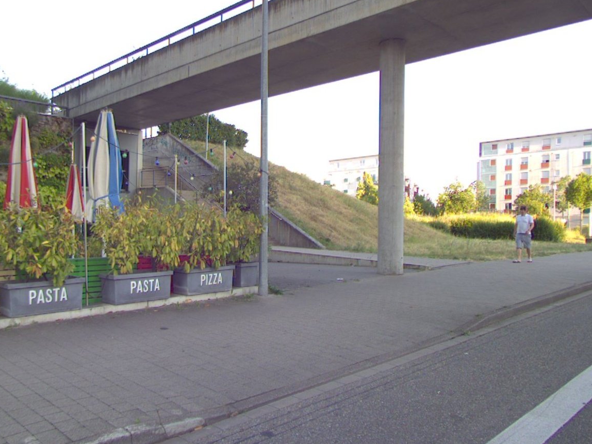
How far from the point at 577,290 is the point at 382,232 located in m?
4.00

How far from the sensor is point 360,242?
19899 mm

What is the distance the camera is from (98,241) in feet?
22.8

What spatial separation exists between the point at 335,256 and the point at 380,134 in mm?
4339

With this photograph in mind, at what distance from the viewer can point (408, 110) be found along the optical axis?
42.6ft

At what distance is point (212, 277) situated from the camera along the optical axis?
325 inches

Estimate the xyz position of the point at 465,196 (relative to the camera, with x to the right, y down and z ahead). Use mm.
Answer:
(22460, -3293, 73669)

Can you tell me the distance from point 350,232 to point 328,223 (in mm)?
1121

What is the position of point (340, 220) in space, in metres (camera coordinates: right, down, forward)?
(2.07, -0.04, 25.21)

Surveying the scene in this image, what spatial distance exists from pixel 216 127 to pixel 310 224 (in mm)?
10612

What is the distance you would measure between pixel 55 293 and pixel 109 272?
3.28 ft

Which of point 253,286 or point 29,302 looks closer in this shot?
point 29,302

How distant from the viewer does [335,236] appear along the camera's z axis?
22.2 meters

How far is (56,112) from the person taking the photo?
2145cm

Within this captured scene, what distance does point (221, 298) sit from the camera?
826cm

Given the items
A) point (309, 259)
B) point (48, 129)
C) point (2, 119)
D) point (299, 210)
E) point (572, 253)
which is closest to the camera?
point (309, 259)

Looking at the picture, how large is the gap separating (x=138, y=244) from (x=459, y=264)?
1013 cm

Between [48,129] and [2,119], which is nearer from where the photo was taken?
[2,119]

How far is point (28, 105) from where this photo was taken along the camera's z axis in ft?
61.1

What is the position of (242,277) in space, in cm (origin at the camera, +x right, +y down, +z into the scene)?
(-97, 95, 908)

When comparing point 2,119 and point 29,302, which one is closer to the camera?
point 29,302

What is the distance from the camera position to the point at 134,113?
2018cm

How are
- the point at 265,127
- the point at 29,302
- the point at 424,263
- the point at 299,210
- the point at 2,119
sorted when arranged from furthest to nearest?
1. the point at 299,210
2. the point at 2,119
3. the point at 424,263
4. the point at 265,127
5. the point at 29,302
